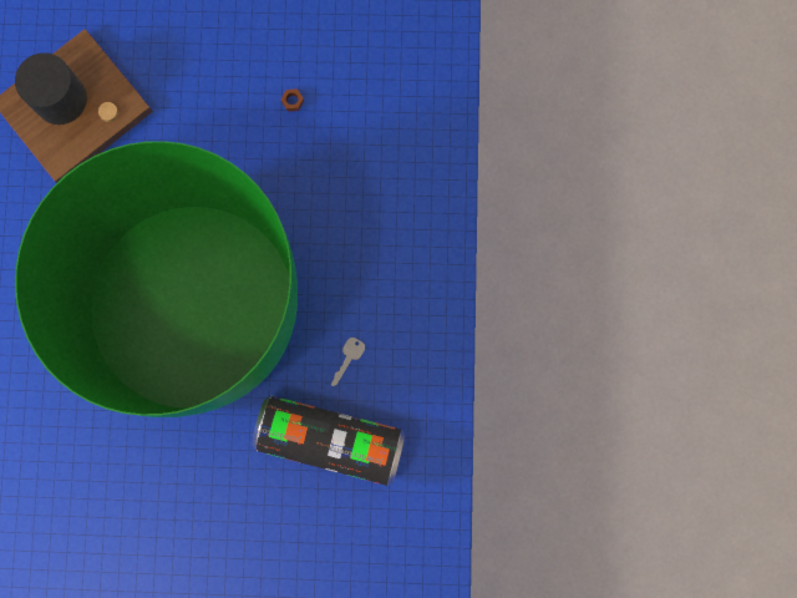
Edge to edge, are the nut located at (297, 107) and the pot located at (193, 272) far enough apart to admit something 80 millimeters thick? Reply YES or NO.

YES

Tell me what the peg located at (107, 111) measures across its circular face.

~18 millimeters

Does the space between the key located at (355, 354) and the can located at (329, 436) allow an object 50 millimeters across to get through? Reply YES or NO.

NO

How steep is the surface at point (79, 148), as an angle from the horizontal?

~0°

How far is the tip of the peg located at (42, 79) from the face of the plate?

~56 millimeters

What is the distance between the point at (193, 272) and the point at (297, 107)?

~190 millimeters

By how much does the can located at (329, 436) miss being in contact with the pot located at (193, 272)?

~14 millimeters

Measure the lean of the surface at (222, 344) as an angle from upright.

~90°

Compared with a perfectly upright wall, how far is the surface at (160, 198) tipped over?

~7°

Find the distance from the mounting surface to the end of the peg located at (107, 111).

~8 millimeters

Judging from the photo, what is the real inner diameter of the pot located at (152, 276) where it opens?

~222 millimeters

